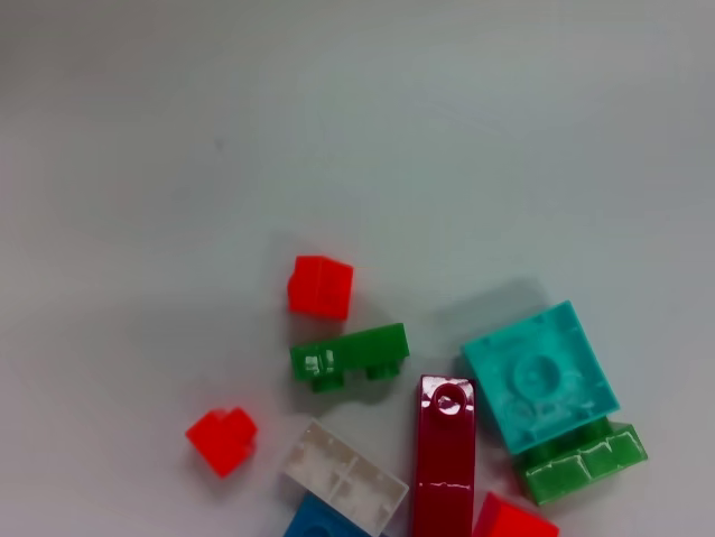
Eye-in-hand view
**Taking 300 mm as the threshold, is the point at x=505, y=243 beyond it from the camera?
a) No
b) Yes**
a)

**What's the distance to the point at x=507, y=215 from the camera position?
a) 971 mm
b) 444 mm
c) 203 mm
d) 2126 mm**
c)

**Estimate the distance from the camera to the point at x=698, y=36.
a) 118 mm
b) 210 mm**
b)

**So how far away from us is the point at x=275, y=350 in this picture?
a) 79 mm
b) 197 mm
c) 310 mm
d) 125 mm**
b)

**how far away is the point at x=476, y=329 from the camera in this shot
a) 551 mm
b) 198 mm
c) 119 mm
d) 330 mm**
b)

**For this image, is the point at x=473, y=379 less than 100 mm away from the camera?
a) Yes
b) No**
b)

